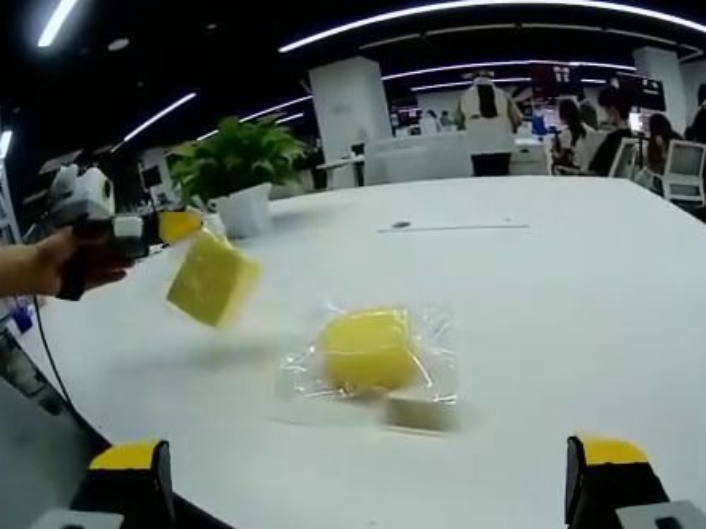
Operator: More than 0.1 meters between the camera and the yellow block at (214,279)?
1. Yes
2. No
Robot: 1. Yes
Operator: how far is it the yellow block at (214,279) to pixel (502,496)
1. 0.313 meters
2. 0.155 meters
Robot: 1. 0.313 meters
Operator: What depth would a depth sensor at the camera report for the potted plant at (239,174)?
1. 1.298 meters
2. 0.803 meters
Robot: 2. 0.803 meters
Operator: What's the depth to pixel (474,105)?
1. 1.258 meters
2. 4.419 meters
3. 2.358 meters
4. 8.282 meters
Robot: 3. 2.358 meters
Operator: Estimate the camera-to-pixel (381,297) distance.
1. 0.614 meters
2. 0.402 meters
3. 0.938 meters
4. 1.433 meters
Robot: 2. 0.402 meters
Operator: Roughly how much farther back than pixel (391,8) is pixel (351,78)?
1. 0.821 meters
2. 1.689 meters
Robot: 2. 1.689 meters
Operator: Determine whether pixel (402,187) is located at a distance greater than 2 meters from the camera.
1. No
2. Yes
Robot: 1. No
